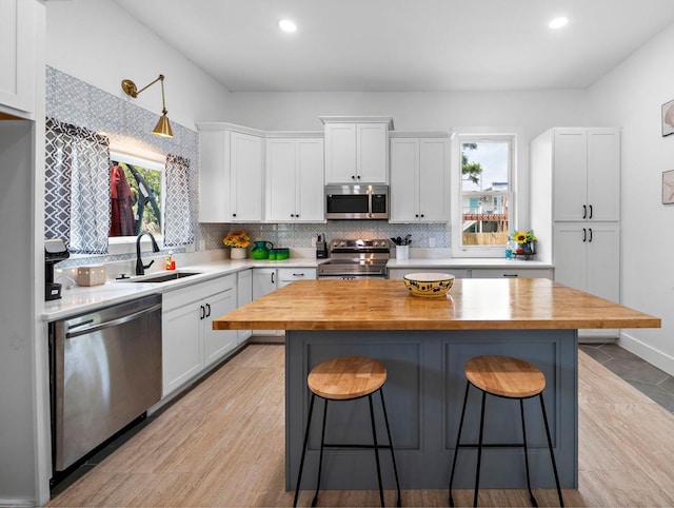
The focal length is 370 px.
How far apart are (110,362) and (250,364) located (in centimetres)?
166

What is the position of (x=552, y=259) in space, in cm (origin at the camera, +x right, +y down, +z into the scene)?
(236, 6, 403)

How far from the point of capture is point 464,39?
3.43m

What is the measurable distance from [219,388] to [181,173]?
2181mm

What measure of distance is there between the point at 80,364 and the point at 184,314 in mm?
973

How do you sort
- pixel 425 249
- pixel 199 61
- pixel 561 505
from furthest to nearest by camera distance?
pixel 425 249, pixel 199 61, pixel 561 505

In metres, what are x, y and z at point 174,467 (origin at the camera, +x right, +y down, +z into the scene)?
(-0.90, 1.18, 2.03)

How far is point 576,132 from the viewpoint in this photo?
3996mm

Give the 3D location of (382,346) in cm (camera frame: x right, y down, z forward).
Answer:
(22, 45, 178)

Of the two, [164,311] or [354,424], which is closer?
[354,424]

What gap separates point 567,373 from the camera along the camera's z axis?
1761 mm

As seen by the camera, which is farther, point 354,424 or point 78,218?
point 78,218

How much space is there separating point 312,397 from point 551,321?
1062mm

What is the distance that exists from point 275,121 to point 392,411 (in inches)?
158

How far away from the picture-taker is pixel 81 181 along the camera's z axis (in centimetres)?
254

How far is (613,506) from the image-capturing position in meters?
1.69

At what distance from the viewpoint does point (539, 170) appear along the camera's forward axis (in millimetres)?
4312

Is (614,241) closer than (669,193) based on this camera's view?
No

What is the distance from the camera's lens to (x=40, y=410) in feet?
5.66

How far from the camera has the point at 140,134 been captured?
10.4 ft

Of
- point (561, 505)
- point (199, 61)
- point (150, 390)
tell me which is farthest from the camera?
point (199, 61)

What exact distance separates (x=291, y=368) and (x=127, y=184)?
89.8 inches

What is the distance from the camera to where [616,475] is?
190cm
